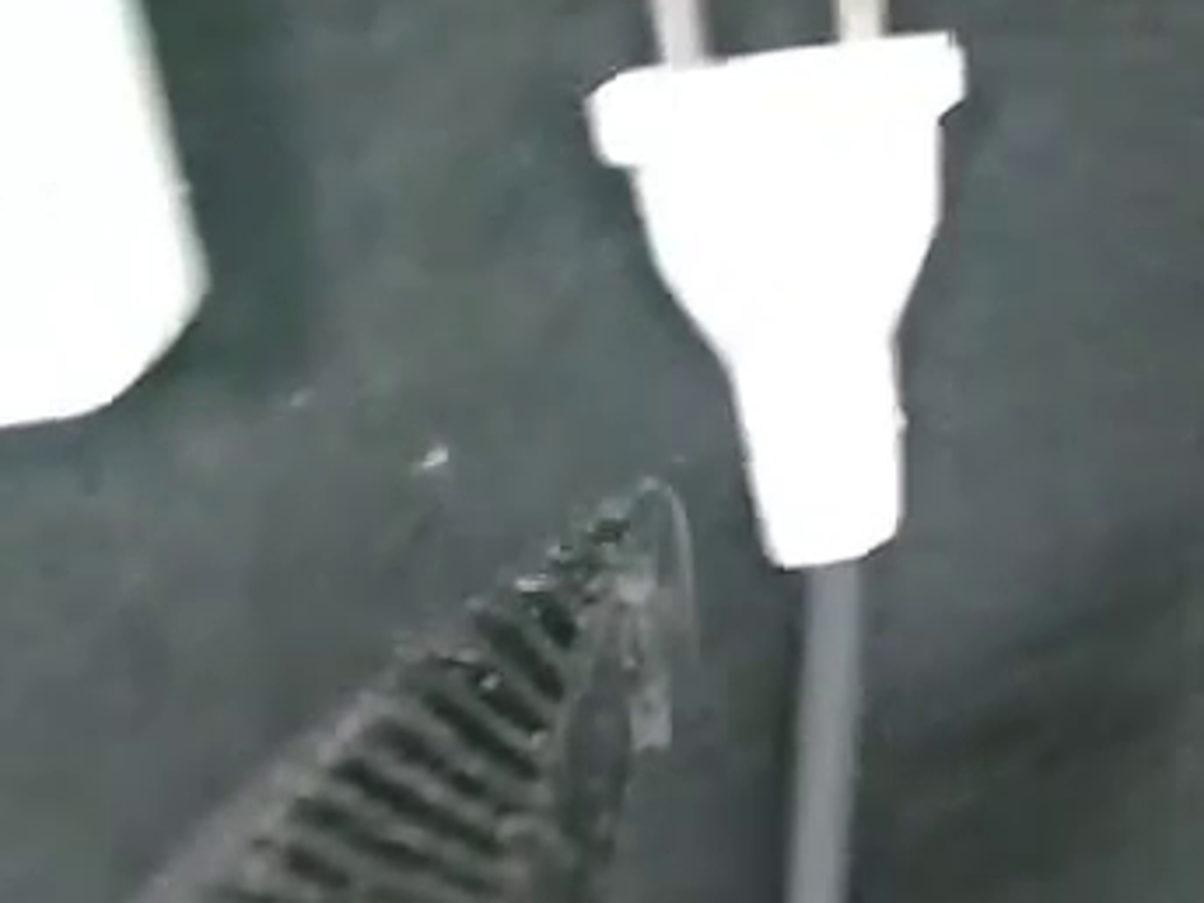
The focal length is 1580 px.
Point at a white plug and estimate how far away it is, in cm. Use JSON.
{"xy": [782, 166], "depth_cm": 11.5}
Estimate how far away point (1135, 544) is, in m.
0.138
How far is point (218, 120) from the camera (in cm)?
11.5
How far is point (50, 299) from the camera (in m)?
0.105
